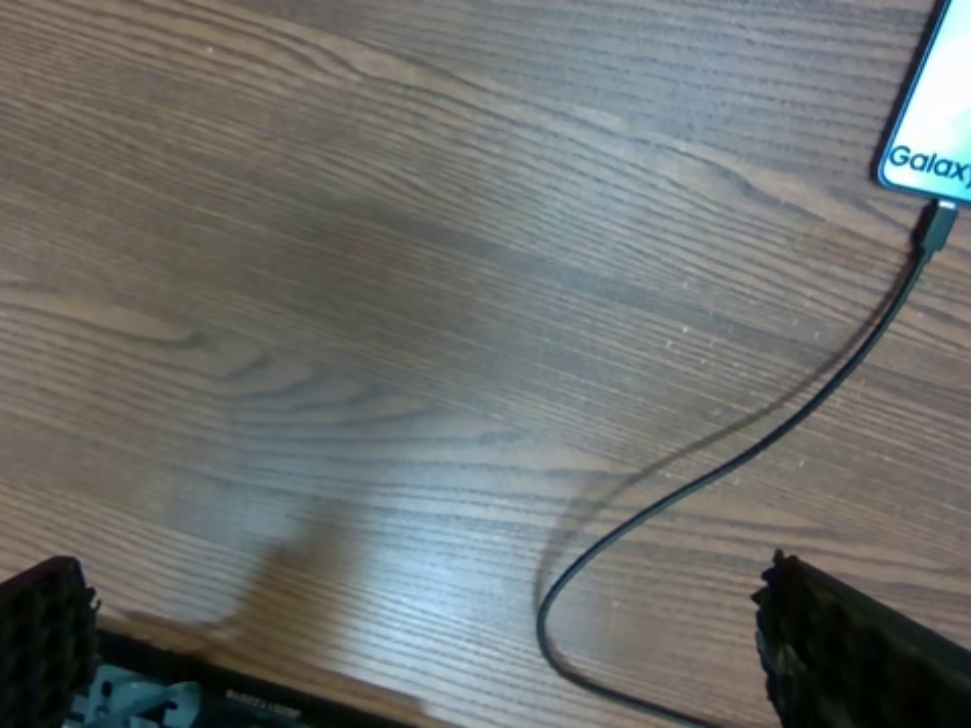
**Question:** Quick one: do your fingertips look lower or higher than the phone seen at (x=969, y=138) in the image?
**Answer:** In the image, the fingertips appear lower than the phone seen at (x=969, y=138).

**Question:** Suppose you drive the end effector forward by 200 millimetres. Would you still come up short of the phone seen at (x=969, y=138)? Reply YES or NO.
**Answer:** YES

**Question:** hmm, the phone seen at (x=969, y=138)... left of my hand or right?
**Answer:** Right, I think.

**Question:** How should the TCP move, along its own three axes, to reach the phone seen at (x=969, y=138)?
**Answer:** You'd move 255 millimetres to the right, 35 millimetres up and 241 millimetres forward.

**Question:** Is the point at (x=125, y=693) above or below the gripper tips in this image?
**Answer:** In the image, the point at (x=125, y=693) is below the gripper tips.

